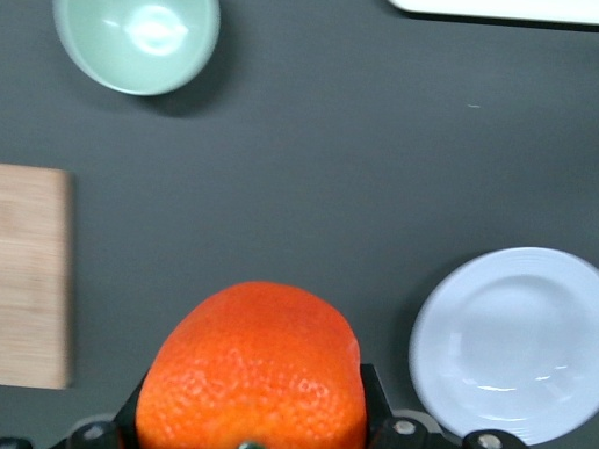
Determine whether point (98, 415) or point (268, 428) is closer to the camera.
Point (268, 428)
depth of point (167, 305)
48.2 cm
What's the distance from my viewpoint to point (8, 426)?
49.9 cm
